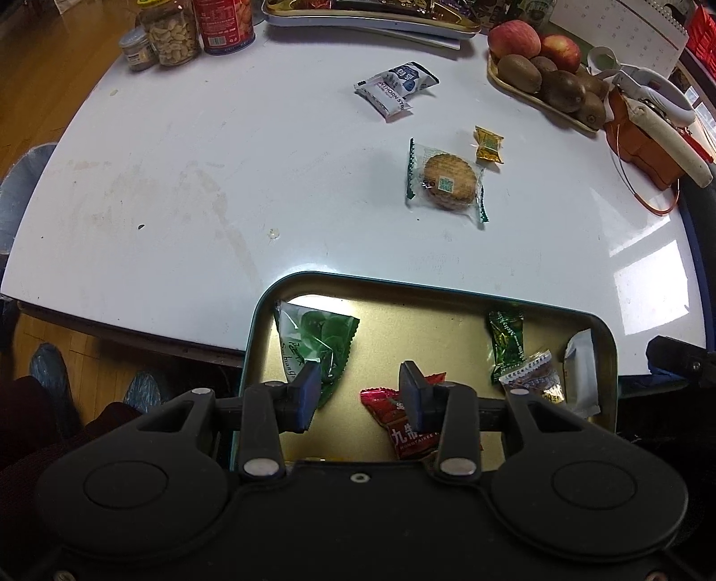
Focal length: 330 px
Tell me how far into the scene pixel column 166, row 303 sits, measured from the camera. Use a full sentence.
From the viewpoint of this photo, pixel column 166, row 303 is 24.5 cm away.
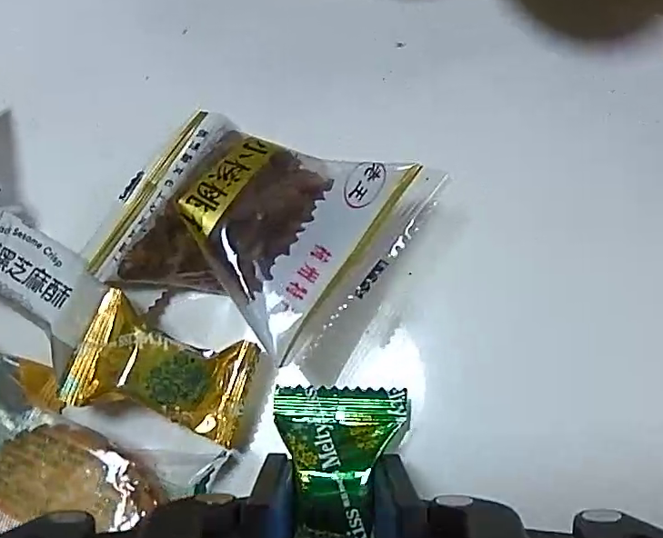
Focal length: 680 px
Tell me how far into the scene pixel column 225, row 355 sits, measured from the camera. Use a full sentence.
From the viewpoint of this photo, pixel column 225, row 355 is 17.7 cm away.
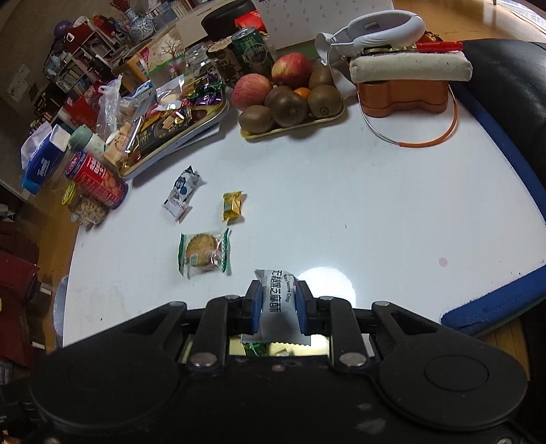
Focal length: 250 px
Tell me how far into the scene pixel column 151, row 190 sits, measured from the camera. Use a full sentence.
From the viewpoint of this photo, pixel column 151, row 190 is 49.4 cm away.
